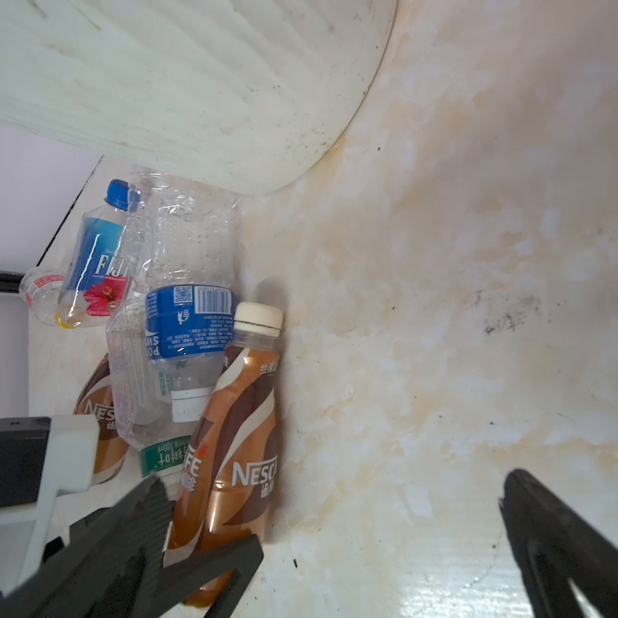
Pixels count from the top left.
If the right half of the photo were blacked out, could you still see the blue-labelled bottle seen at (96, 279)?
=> yes
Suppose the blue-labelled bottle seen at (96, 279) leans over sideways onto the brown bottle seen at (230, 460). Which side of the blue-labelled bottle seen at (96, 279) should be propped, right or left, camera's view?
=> right
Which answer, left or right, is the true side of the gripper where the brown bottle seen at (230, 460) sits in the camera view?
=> left
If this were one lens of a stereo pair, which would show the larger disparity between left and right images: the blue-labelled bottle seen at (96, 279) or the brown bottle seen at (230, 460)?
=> the brown bottle
